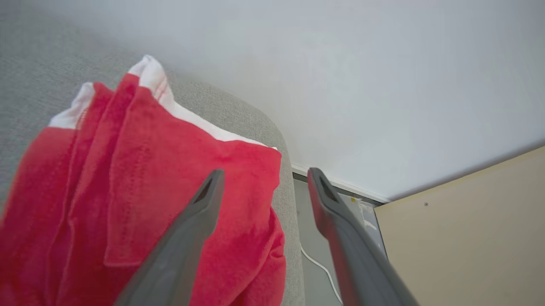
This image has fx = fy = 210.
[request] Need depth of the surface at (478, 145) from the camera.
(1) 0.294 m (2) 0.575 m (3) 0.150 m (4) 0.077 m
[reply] (2)
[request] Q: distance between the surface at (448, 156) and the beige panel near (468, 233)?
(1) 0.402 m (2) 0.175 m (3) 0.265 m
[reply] (3)
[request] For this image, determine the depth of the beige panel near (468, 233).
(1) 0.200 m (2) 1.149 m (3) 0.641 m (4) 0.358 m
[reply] (3)
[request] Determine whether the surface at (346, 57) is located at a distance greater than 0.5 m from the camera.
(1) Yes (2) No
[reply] (2)
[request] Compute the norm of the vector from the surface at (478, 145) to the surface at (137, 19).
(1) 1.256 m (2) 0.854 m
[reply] (2)
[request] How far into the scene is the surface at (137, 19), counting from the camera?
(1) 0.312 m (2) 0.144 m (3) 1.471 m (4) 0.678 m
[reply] (1)
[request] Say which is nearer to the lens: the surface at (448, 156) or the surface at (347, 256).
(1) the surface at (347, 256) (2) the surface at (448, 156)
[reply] (1)
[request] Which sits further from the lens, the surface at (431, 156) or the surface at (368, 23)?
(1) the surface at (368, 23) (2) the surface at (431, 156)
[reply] (2)
